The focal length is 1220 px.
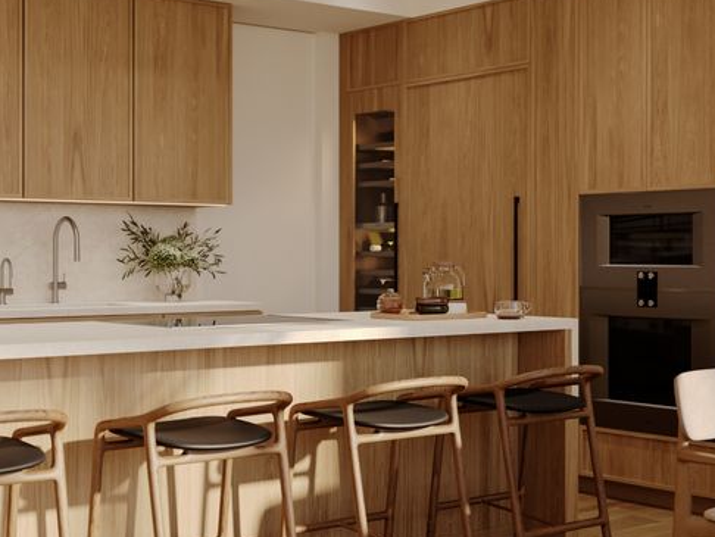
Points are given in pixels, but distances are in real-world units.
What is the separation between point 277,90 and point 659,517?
3.44m

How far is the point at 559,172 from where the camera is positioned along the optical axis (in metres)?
6.20

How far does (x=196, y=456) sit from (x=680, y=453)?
1.38 m

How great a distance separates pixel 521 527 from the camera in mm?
4223

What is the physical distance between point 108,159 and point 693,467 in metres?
3.29

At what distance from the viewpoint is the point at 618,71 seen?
5926mm

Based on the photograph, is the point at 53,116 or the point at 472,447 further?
the point at 53,116

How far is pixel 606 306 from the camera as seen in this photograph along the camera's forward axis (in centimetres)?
599

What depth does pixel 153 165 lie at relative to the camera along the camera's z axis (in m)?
6.46

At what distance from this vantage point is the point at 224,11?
6703 mm

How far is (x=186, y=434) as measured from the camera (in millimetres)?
3506

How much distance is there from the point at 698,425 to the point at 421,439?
4.71 ft

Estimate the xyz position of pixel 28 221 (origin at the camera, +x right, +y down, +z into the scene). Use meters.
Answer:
(-1.75, -0.25, 6.46)

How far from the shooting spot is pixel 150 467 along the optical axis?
11.0 ft

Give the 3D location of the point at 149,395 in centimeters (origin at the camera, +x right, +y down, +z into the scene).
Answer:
(-68, 41, 393)

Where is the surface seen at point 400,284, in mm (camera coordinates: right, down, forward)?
(255, 95, 7151)

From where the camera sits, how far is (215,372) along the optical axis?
161 inches

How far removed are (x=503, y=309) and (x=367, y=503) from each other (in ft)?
3.04

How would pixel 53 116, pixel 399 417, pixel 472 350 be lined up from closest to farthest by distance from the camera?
pixel 399 417 < pixel 472 350 < pixel 53 116

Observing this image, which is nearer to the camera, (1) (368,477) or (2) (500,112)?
(1) (368,477)

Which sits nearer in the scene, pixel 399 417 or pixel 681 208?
pixel 399 417

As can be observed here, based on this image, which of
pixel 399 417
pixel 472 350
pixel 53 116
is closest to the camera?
pixel 399 417

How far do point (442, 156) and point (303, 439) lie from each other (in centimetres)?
290
